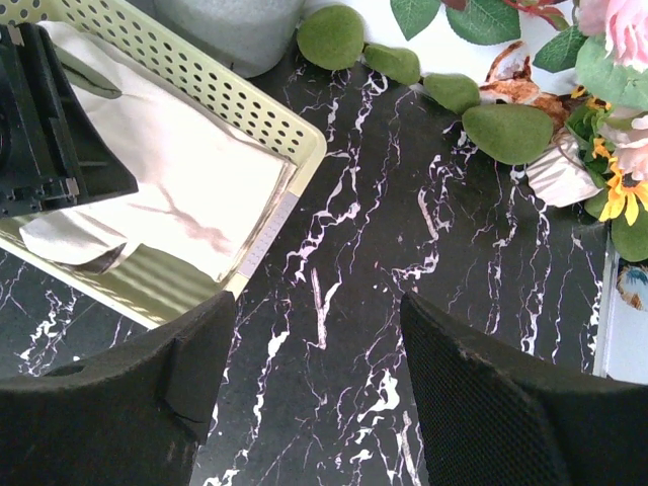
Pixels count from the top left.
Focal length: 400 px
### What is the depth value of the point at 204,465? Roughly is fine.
13 in

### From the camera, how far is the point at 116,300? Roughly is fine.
11 in

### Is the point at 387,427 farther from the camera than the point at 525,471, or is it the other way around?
the point at 387,427

